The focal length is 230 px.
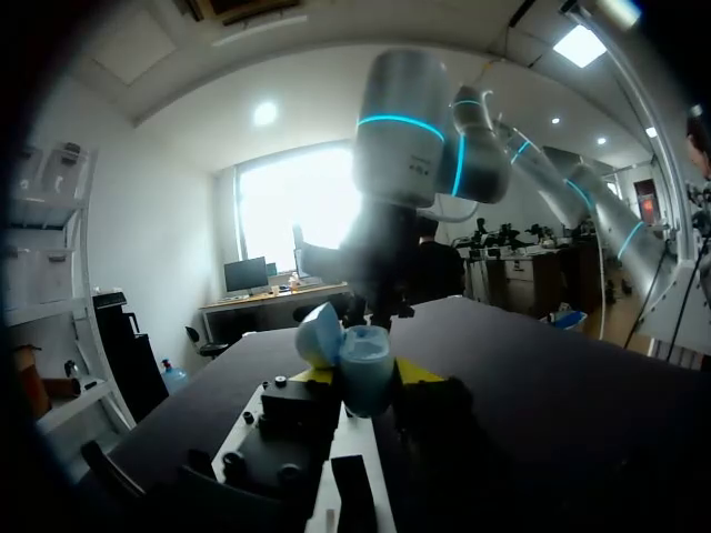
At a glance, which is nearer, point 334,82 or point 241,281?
point 334,82

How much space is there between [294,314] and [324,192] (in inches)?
58.40

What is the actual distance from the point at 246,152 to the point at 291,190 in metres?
0.78

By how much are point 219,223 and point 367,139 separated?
3.08 meters

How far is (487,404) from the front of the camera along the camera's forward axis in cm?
18.7

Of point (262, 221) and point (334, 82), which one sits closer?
point (334, 82)

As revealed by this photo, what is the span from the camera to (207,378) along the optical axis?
13.22 inches

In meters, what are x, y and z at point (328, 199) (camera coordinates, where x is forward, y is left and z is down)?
(2.654, 0.445, -0.856)

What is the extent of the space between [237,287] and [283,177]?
1.44 meters

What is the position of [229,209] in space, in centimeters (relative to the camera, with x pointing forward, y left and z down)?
(256.8, 175.7, -80.2)

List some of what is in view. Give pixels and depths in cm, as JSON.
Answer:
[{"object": "case", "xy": [362, 373], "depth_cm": 9.5}]

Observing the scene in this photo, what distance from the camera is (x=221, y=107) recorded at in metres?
1.40

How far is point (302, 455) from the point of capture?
5.1 cm

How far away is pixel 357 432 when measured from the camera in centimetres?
18.4

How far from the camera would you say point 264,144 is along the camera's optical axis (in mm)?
2267

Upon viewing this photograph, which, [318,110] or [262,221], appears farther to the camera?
[262,221]

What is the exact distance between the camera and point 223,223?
257.3cm

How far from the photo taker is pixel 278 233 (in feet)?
8.69
